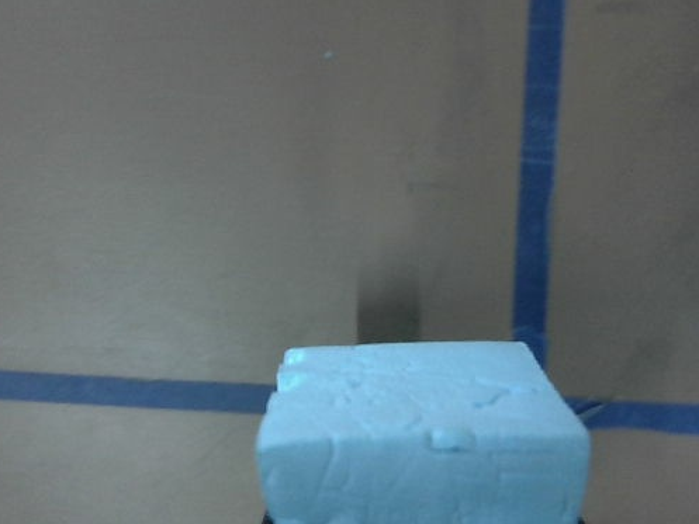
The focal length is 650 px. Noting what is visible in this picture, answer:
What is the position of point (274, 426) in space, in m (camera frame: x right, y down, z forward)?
(-0.014, 0.030, 0.118)

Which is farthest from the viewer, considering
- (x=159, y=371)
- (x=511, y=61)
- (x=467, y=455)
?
(x=159, y=371)

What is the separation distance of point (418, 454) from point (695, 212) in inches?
4.90

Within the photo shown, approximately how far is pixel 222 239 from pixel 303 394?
0.08m

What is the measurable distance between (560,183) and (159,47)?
122 millimetres

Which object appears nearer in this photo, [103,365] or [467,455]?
[467,455]

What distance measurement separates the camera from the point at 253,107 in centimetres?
19.2

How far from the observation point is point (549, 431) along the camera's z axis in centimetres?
11.4

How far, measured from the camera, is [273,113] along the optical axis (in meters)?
0.19

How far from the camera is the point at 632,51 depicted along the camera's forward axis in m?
0.18

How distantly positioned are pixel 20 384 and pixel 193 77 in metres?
0.11

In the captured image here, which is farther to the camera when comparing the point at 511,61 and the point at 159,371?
the point at 159,371

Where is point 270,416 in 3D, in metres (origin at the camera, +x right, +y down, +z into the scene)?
(-0.015, 0.029, 0.122)

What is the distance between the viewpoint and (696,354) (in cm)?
19.3

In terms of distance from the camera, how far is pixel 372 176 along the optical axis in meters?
0.19

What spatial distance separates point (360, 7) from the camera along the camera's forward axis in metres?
0.19

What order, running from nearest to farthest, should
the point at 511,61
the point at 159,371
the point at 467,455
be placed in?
1. the point at 467,455
2. the point at 511,61
3. the point at 159,371

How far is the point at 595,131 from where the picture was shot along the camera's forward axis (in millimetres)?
185

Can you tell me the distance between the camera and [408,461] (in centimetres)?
11.3

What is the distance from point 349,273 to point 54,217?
92 mm

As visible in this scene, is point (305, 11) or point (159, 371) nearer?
point (305, 11)

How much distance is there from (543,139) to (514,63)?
0.02 meters

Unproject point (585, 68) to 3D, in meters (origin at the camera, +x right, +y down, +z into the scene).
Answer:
(0.066, -0.054, 0.183)
